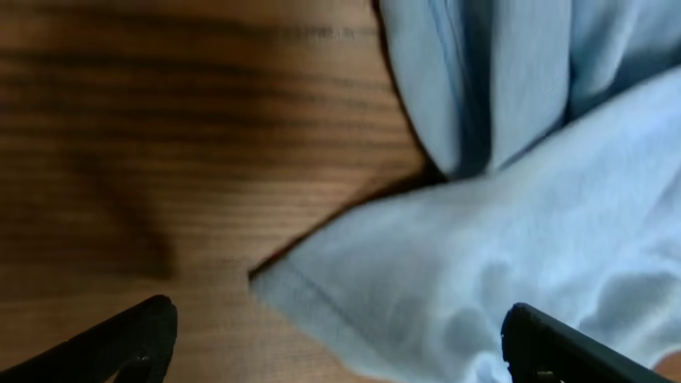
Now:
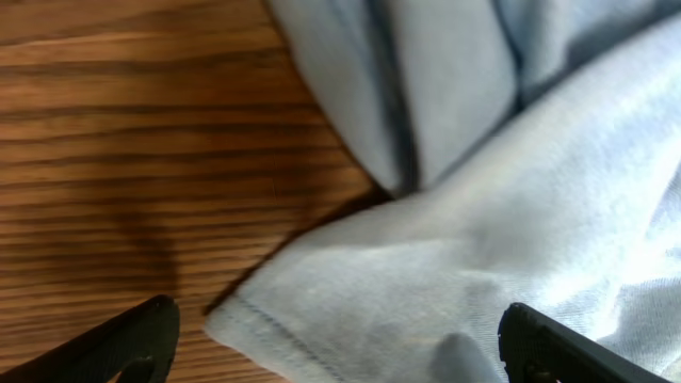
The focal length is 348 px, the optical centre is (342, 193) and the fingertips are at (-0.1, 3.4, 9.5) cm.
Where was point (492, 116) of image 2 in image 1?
[550, 120]
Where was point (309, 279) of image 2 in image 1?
[354, 251]
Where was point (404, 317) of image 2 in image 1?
[427, 291]
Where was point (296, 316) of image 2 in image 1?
[337, 284]
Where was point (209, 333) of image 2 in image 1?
[255, 294]
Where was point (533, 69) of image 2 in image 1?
[587, 83]
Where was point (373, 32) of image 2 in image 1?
[460, 28]
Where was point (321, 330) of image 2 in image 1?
[357, 298]
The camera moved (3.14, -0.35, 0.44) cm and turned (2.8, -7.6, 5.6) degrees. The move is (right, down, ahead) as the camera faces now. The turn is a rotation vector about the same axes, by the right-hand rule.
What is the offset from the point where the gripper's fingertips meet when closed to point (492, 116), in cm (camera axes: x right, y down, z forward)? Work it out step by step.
In image 1: (550, 120)
Lens distortion: small
Without the rotation = (550, 120) rotated by (-2.8, 7.6, -5.6) degrees = (607, 108)
Shift in x = 607 - 492 = 115 px
Pixels from centre = 607 - 342 = 265 px
Depth = (focal length * move right - pixels from centre * move ahead) / shift = (348 * 3.14 - 265 * 0.44) / 115 = (1092.72 - 116.6) / 115 = 976.12 / 115 = 8.5 cm
Right of the camera = (x - centre x) * depth / focal length = (492 - 342) * 8.5 / 348 = 3.7 cm
Down from the camera = (y - centre y) * depth / focal length = (116 - 193) * 8.5 / 348 = -1.9 cm
Offset = (right, down, depth) - fingertips = (3.7, -1.9, 8.5) - (-0.1, 3.4, 9.5) = (3.8, -5.3, -1.0) cm
Would closing now pinch that exact spot? no
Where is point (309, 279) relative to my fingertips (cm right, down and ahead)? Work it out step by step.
In image 1: (354, 251)
Lens distortion: small
Without the rotation = (354, 251) rotated by (-2.8, 7.6, -5.6) degrees = (408, 266)
Shift in x = 408 - 309 = 99 px
Pixels from centre = 408 - 342 = 66 px
Depth = (focal length * move right - pixels from centre * move ahead) / shift = (348 * 3.14 - 66 * 0.44) / 99 = (1092.72 - 29.04) / 99 = 1063.68 / 99 = 10.7 cm
Right of the camera = (x - centre x) * depth / focal length = (309 - 342) * 10.7 / 348 = -1.0 cm
Down from the camera = (y - centre y) * depth / focal length = (279 - 193) * 10.7 / 348 = 2.6 cm
Offset = (right, down, depth) - fingertips = (-1.0, 2.6, 10.7) - (-0.1, 3.4, 9.5) = (-0.9, -0.8, 1.2) cm
Would closing now pinch that exact spot? maybe
